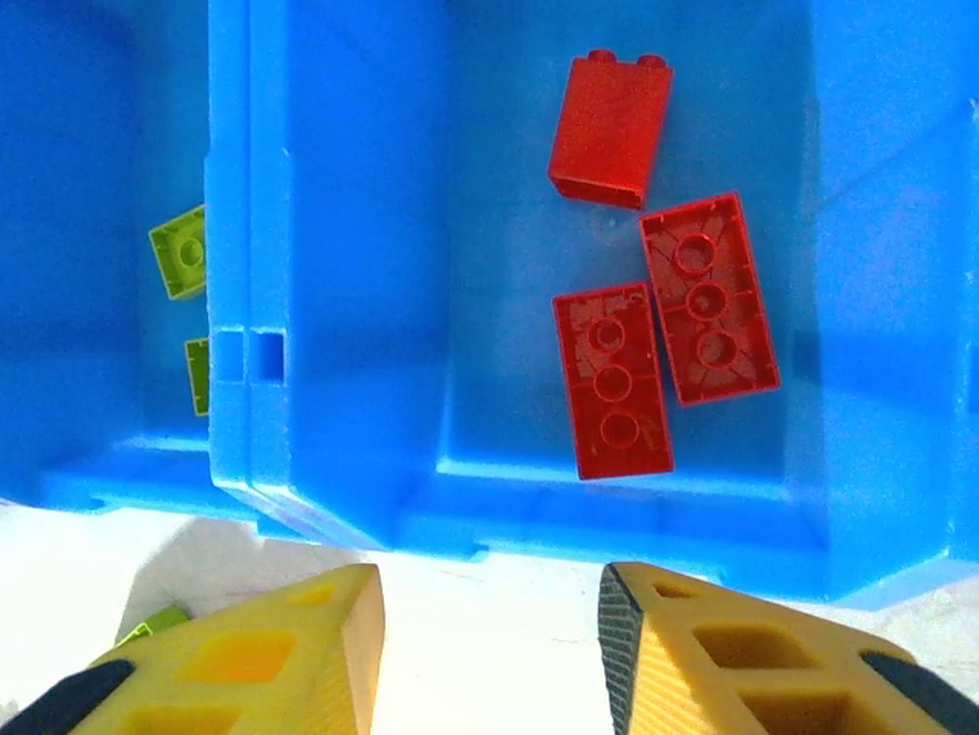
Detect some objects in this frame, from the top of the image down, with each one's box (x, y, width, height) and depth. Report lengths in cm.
blue plastic bin: [0, 0, 979, 599]; 18.6 cm
red toy brick: [549, 51, 124, 159]; 18.9 cm
red toy brick: [641, 193, 139, 213]; 19.7 cm
green toy brick: [148, 205, 59, 95]; 26.1 cm
red toy brick: [554, 283, 119, 196]; 20.5 cm
green toy brick: [185, 338, 25, 78]; 24.7 cm

